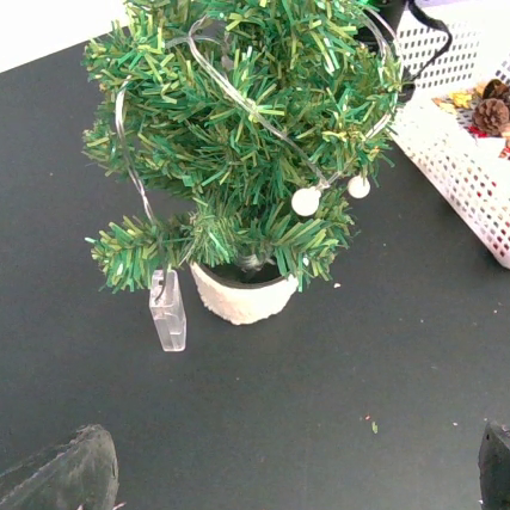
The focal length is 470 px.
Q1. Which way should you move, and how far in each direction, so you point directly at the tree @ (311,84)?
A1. The move is 0.2 inches to the right and 2.5 inches up.

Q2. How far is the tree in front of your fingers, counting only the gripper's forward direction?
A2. Roughly 7.0 inches.

